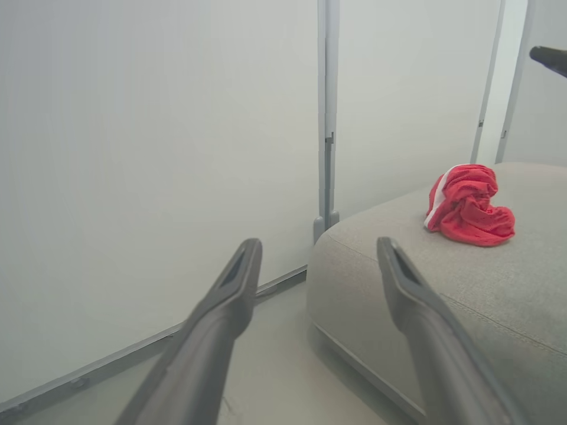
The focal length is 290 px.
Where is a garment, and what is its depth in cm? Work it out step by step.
Location: (478, 223)
Endpoints: (466, 242), (482, 165)
Size in pixels = √((482 - 466)² + (242 - 165)²) = 79 px
Physical size ≈ 13.3 cm
Distance = focal length · physical size / size in pixels = 290 · 13.3 / 79 = 48.8 cm
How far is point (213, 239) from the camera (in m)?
0.721
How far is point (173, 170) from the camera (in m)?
0.602
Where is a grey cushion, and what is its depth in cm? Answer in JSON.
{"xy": [548, 294], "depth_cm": 37.9}
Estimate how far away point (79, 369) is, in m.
0.583
